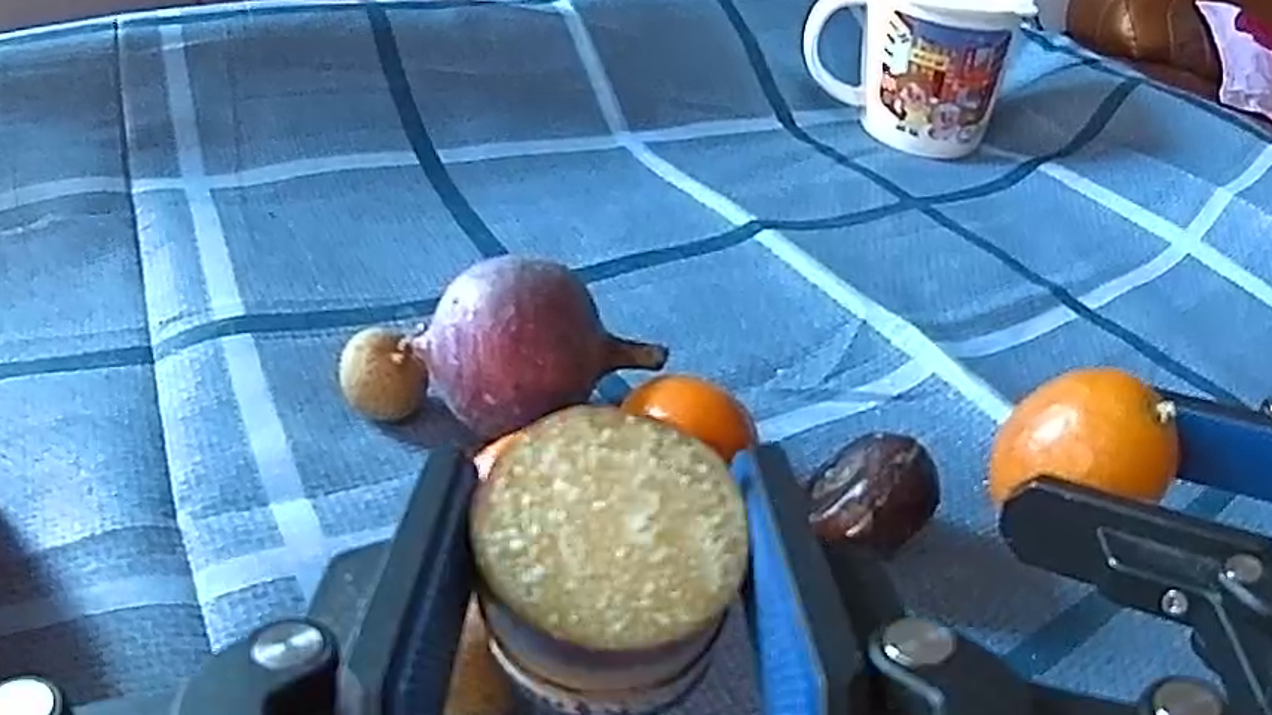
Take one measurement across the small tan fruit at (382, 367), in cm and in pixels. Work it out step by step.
Actual span ≈ 2.8 cm
Endpoints: (382, 327), (382, 425)
Span in pixels = 425 - 327 = 98 px
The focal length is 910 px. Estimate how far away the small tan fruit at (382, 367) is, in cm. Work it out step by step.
Distance from the camera = focal length * actual span / span in pixels = 910 * 2.8 / 98 = 26.0 cm
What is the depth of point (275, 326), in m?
0.282
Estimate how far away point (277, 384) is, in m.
0.257
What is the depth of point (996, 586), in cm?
20.8
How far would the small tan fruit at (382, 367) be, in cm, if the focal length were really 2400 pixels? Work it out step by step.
Distance from the camera = focal length * actual span / span in pixels = 2400 * 2.8 / 98 = 68.6 cm
